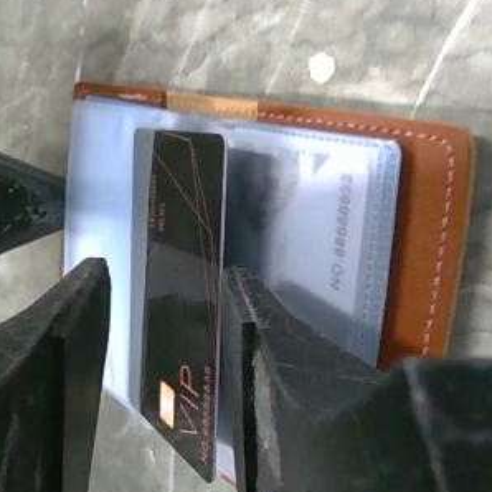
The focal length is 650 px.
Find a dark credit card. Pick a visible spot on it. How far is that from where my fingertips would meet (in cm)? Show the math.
Where the fingertips would meet: pixel (177, 268), depth: about 14.9 cm
Dark credit card: pixel (187, 170), depth: about 16.5 cm
Ahead = object depth - fingertip depth = 16.5 - 14.9 = 1.6 cm
Right of the fingertips: about 0.2 cm
Down from the fingertips: about -2.3 cm
Total distance = sqrt(ahead^2 + right^2 + down^2) = sqrt(1.6^2 + 0.2^2 + (-2.3)^2) = 2.8 cm
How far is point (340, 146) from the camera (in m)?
0.137
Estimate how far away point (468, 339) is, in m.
0.128
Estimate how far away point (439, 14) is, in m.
0.130
